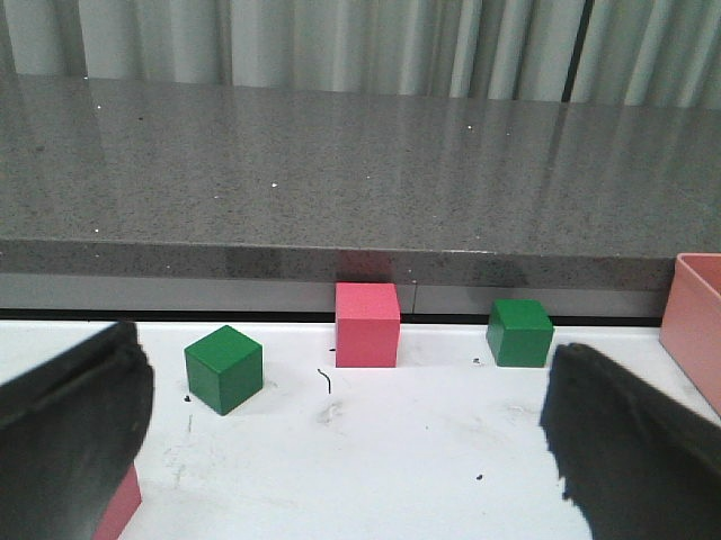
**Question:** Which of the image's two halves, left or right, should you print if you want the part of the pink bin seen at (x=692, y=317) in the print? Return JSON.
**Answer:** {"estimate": "right"}

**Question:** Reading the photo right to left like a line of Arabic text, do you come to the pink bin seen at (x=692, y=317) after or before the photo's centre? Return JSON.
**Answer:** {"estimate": "before"}

